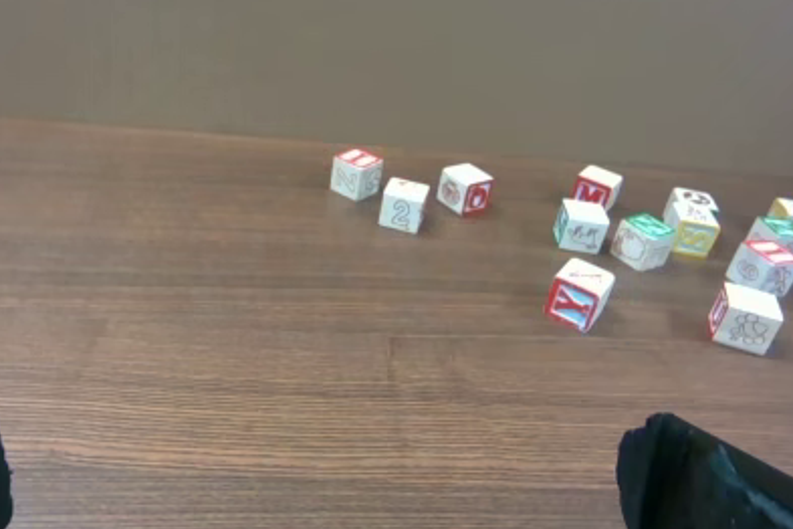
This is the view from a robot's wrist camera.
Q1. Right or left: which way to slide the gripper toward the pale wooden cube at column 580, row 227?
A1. Right.

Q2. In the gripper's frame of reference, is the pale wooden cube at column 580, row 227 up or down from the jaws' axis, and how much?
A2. 5.8 inches down.

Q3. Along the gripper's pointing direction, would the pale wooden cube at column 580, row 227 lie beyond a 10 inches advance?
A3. Yep.

